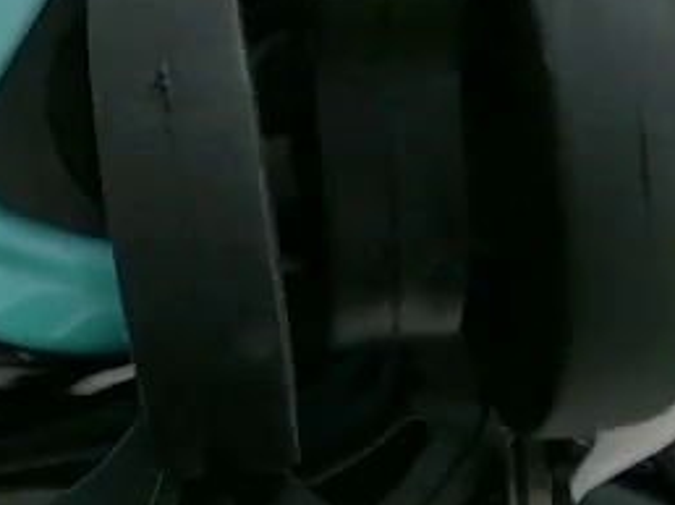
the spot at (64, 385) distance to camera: 0.179 m.
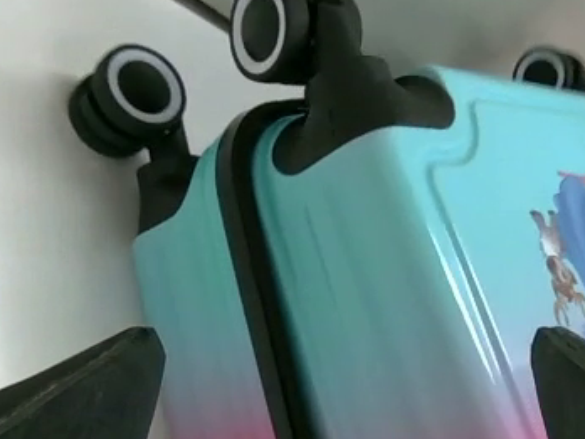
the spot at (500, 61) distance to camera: 0.617 m.
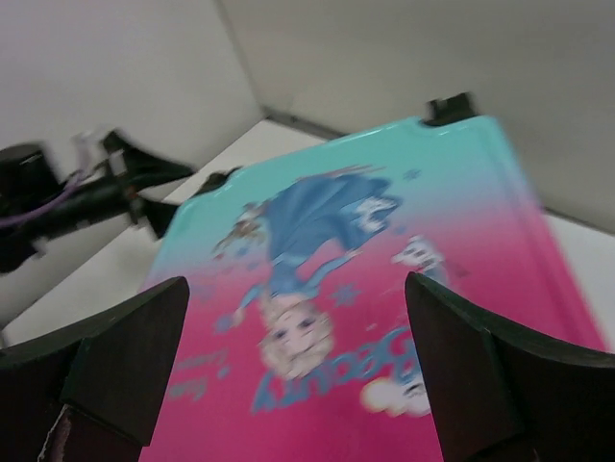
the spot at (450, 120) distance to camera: 0.393 m.
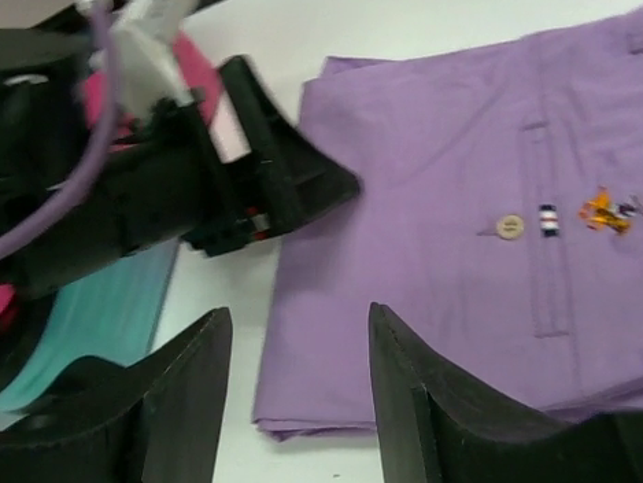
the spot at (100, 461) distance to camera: 0.064 m.
